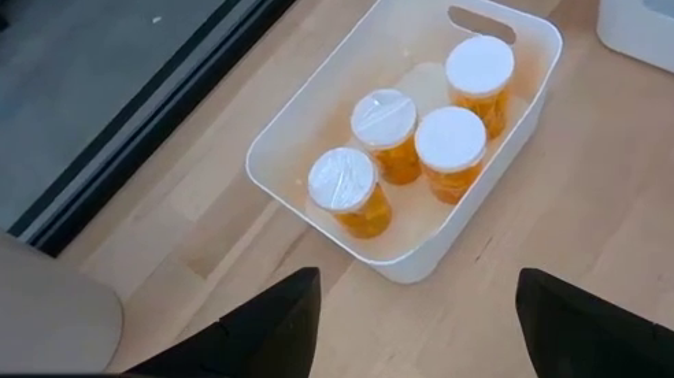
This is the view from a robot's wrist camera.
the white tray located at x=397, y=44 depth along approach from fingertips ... 30.1 centimeters
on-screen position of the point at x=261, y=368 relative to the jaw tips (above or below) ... below
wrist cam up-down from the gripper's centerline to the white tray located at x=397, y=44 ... 6.6 centimeters up
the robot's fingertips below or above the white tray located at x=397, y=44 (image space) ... below
